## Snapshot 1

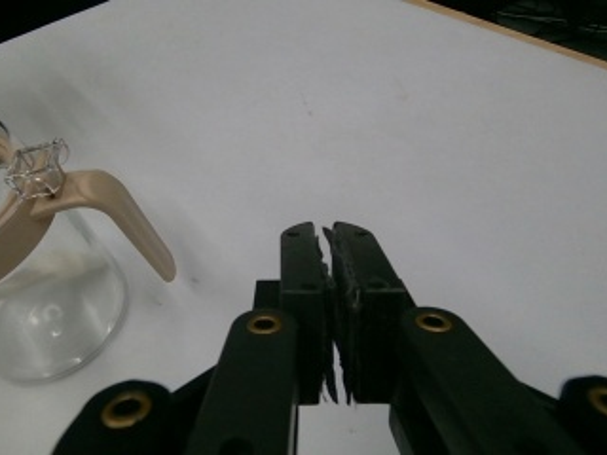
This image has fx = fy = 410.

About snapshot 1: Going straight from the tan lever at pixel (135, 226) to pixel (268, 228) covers 4 in.
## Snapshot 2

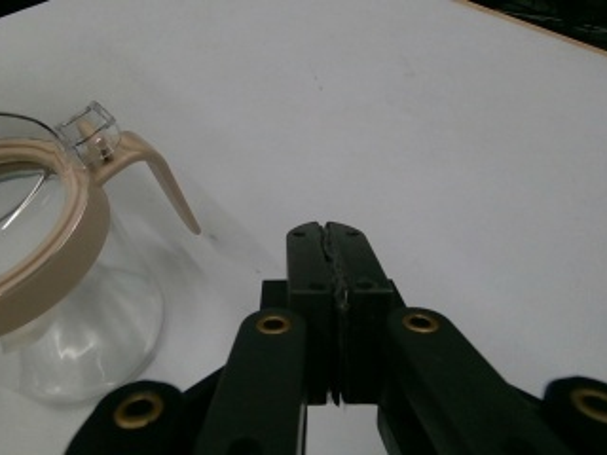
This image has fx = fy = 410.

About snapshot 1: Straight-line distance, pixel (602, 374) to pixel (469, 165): 5 in.
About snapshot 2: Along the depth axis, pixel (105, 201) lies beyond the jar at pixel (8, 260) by 1 in.
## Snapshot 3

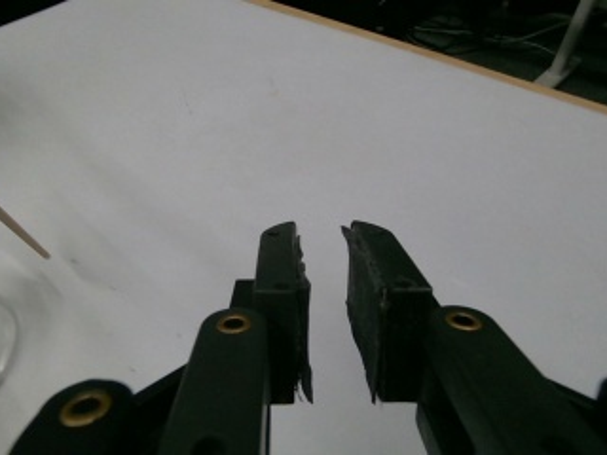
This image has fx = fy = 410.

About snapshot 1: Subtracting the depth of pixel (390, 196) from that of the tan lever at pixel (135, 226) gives -3 in.
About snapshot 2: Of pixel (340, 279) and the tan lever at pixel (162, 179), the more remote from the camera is the tan lever at pixel (162, 179).
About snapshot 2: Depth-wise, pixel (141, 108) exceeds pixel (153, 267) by 3 in.
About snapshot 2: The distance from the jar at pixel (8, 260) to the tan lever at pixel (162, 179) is 3 in.
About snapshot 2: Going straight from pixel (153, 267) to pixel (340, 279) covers 7 in.
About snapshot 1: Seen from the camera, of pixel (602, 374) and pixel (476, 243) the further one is pixel (476, 243).
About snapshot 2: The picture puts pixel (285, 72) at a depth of 13 in.
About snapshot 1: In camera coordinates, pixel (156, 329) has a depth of 8 in.
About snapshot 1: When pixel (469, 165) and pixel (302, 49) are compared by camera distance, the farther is pixel (302, 49).
